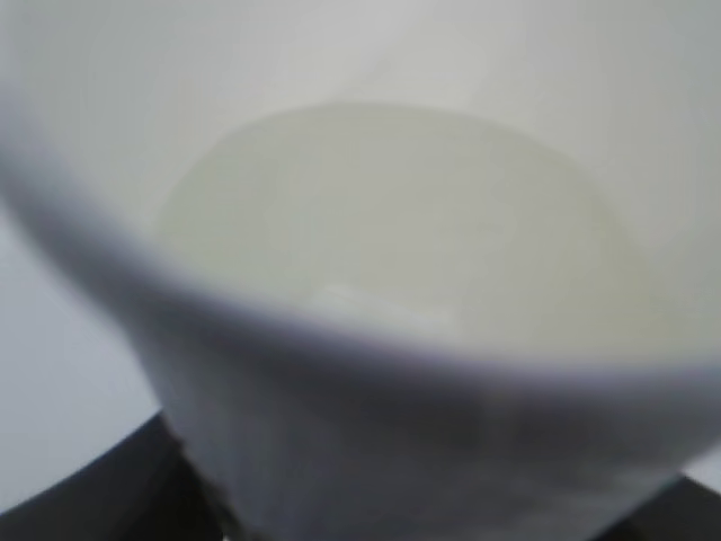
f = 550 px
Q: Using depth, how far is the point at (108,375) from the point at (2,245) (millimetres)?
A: about 91 millimetres
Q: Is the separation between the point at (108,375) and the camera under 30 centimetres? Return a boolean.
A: true
